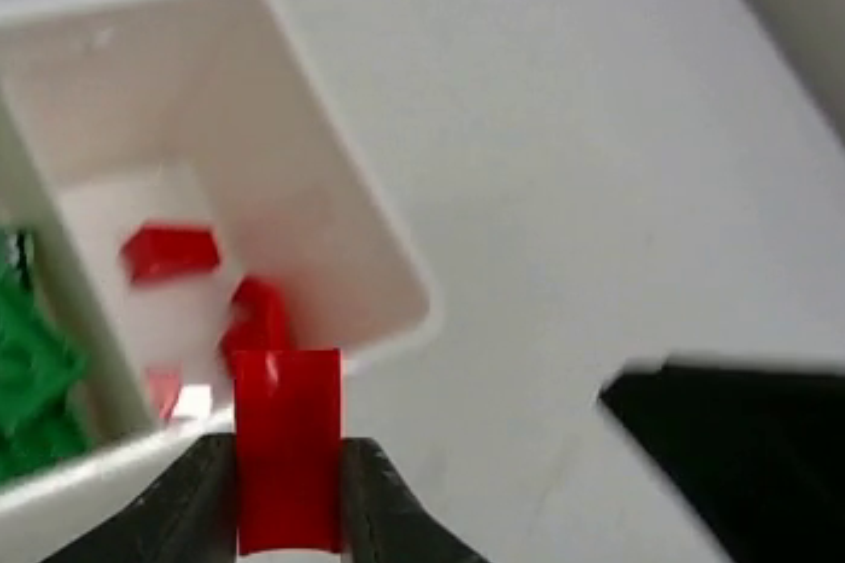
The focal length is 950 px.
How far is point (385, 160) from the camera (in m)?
0.42
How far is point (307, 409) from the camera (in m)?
0.15
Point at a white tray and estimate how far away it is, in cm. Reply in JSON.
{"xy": [141, 3], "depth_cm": 29.4}
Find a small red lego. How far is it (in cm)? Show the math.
Location: (286, 445)
Edge pixels: (285, 352), (290, 548)
Span in the image = sqrt((290 - 285)^2 + (548 - 352)^2) = 196 px
Actual span: about 3.1 cm
Distance = focal length * actual span / span in the image = 950 * 3.1 / 196 = 15.0 cm
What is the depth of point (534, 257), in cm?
43.4
